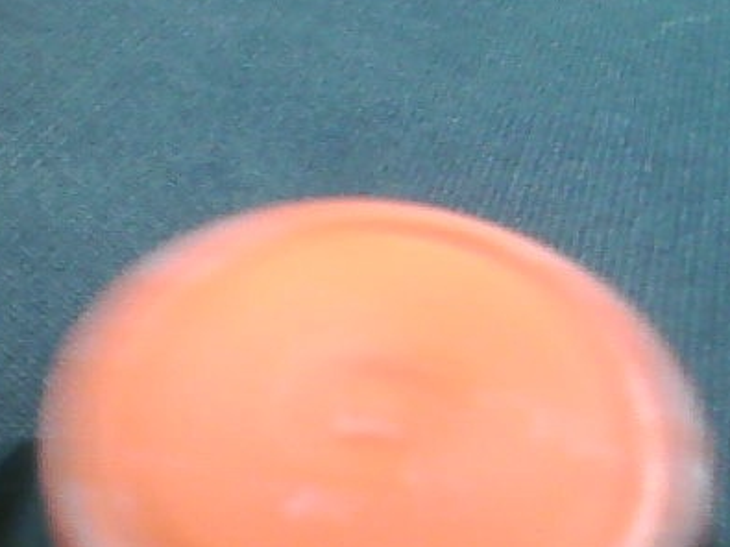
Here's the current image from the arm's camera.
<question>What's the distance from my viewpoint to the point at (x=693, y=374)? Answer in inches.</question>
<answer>7.1 in</answer>
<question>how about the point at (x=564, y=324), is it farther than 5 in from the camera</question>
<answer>no</answer>
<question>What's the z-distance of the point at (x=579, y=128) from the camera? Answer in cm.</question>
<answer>23.0 cm</answer>
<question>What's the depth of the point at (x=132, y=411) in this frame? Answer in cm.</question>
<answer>7.5 cm</answer>
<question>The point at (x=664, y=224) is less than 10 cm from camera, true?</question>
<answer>no</answer>
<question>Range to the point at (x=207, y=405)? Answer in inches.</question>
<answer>3.0 in</answer>
